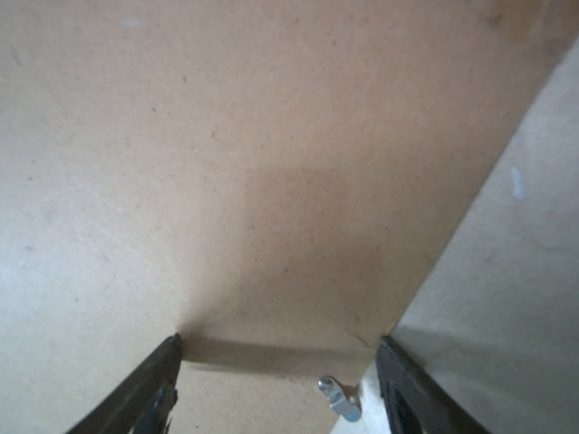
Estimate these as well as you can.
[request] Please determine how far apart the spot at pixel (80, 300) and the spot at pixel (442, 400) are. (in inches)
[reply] 4.9 inches
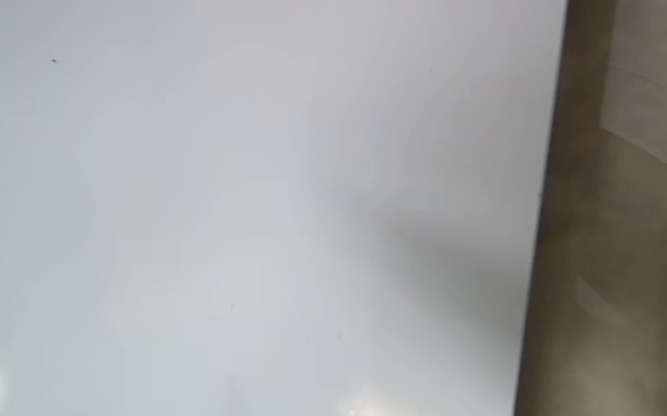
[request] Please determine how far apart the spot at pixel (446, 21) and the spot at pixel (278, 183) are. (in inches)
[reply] 2.3 inches
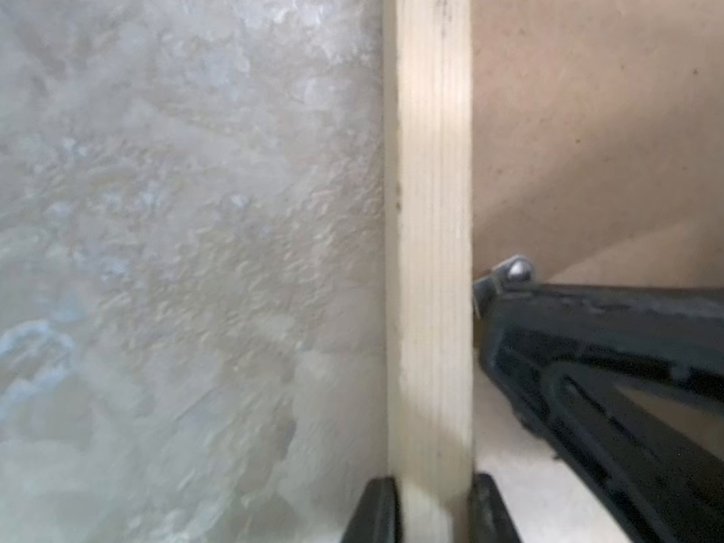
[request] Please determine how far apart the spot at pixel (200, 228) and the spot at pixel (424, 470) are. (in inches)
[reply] 2.5 inches
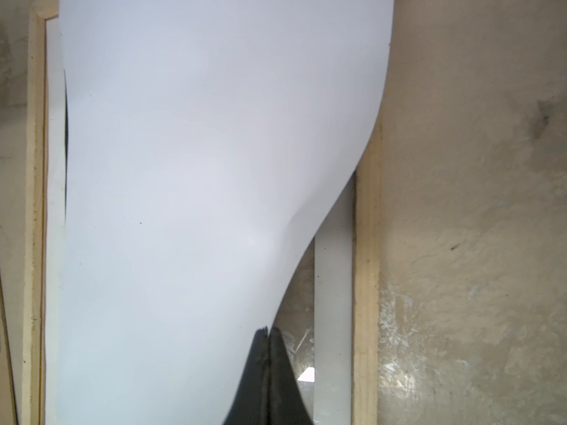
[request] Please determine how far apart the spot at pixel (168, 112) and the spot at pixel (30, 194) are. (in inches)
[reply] 7.1 inches
